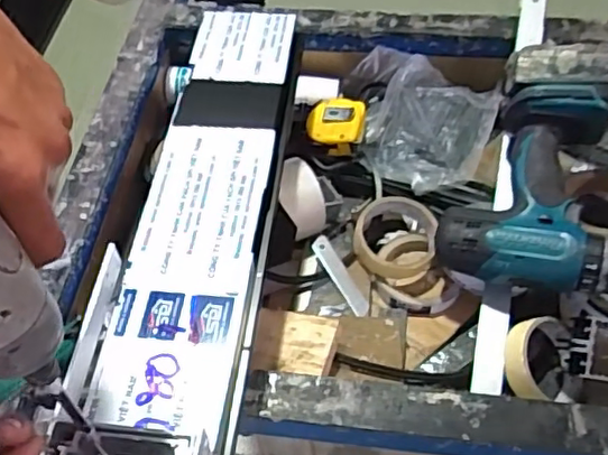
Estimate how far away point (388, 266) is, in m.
0.673
